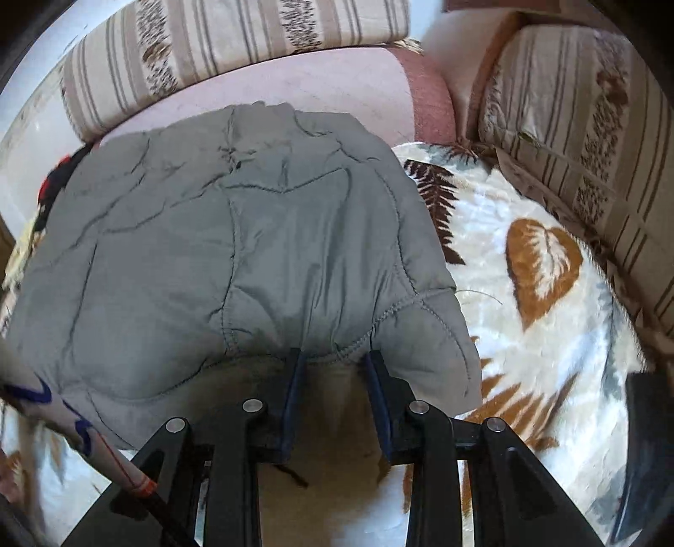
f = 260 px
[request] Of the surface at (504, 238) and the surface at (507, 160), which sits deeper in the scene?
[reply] surface at (507, 160)
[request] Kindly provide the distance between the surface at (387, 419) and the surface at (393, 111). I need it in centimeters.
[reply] 44.7
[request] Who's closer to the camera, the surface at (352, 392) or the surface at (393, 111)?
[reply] surface at (352, 392)
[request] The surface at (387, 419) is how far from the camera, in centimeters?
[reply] 7.1
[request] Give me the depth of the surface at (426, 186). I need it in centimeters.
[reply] 28.9
